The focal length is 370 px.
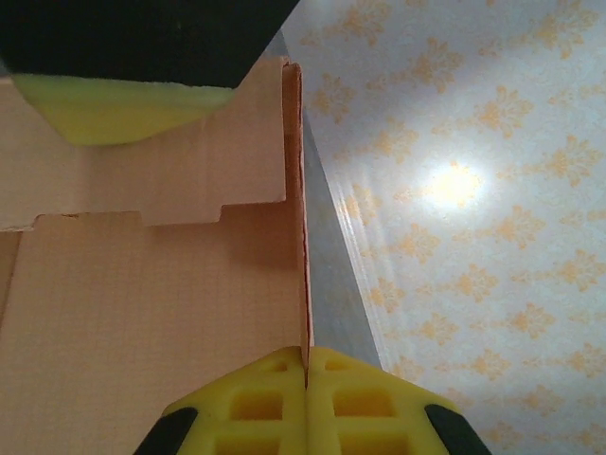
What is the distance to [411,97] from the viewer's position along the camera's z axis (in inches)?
17.03

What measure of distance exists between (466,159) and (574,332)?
0.283 m

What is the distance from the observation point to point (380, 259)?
524 millimetres

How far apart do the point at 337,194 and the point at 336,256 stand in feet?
0.281

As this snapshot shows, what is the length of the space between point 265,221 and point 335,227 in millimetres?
370

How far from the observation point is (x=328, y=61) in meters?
0.439

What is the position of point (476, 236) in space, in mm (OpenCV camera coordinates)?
(220, 16, 477)

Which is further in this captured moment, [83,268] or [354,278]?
[354,278]

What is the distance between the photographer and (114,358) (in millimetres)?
119

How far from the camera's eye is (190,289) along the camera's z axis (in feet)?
0.410

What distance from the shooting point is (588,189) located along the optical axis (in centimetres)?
42.2

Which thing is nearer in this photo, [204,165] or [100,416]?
[204,165]

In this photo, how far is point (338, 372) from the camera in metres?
0.077

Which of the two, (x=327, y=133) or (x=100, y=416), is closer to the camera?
(x=100, y=416)

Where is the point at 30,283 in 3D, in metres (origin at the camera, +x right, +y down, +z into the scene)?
(-0.096, 0.021, 0.127)

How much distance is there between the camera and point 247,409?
72 millimetres

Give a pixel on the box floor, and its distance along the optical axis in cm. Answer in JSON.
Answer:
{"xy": [143, 313], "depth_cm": 12.4}

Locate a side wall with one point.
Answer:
(306, 237)

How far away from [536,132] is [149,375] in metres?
0.455
